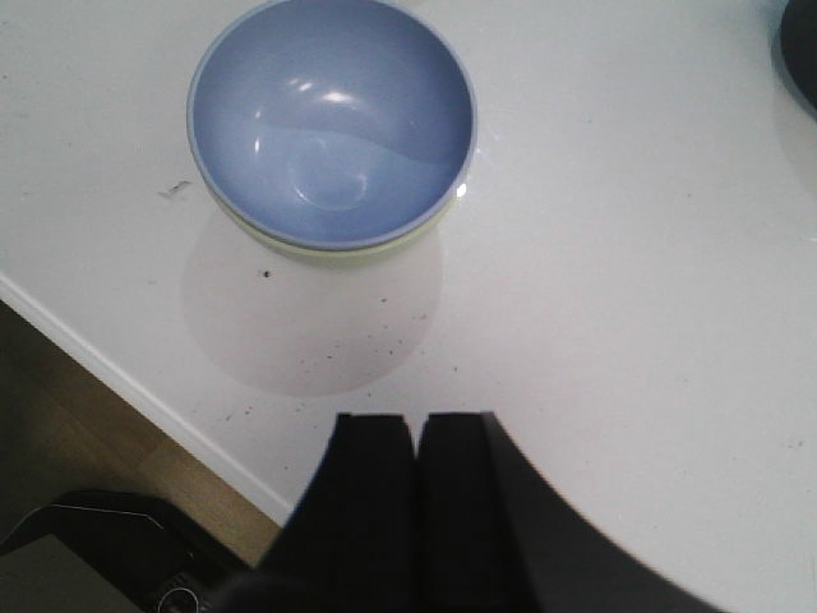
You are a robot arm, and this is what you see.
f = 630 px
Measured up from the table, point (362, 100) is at 3.1 cm.
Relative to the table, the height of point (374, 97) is 3.3 cm.
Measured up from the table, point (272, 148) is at 2.9 cm.
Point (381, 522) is 22.4 cm above the table.
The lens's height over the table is 31.5 cm.
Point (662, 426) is 0.0 cm above the table.
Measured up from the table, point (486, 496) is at 21.8 cm.
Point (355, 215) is 1.7 cm above the table.
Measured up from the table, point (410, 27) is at 7.3 cm.
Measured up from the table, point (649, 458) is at 0.0 cm.
